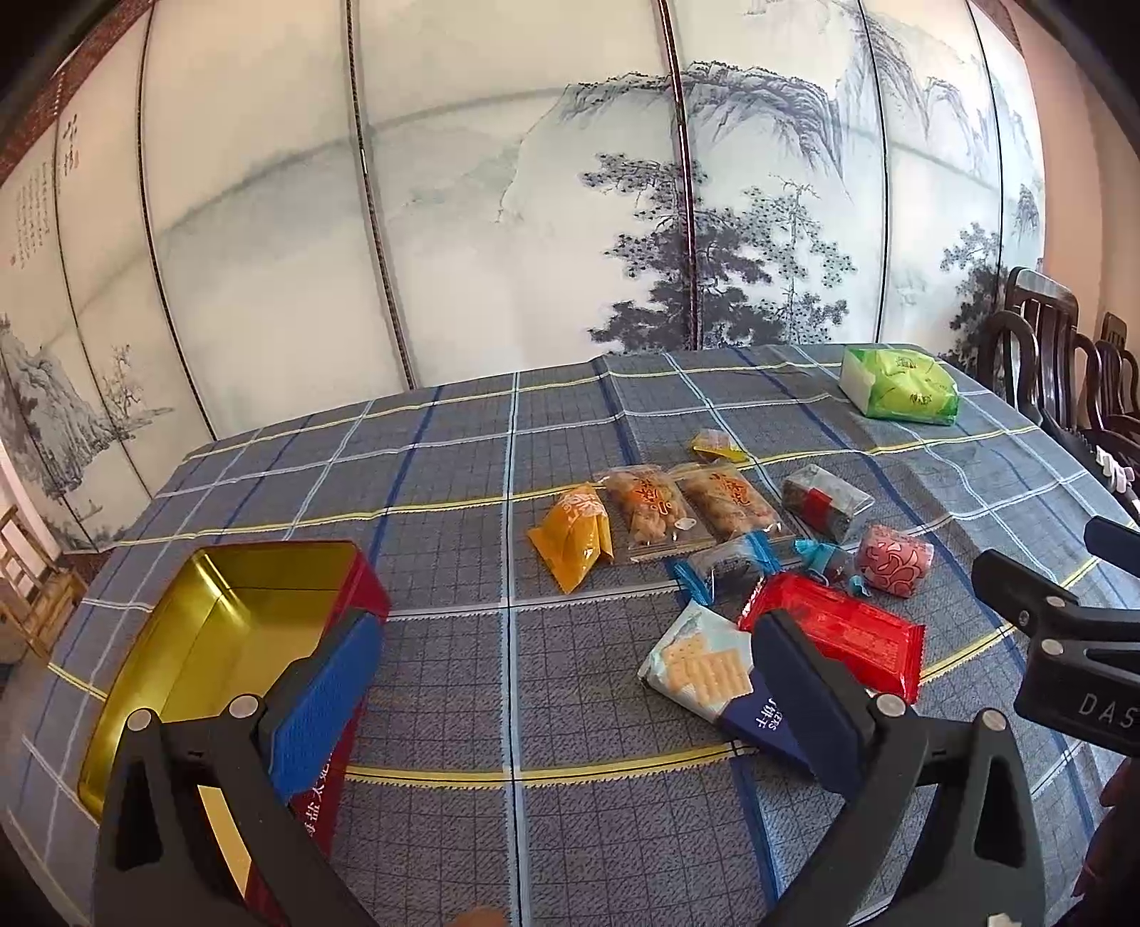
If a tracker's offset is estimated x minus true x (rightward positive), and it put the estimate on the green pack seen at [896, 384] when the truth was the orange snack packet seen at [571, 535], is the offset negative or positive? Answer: positive
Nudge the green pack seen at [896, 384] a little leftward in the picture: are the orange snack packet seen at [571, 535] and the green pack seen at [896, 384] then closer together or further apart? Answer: closer together
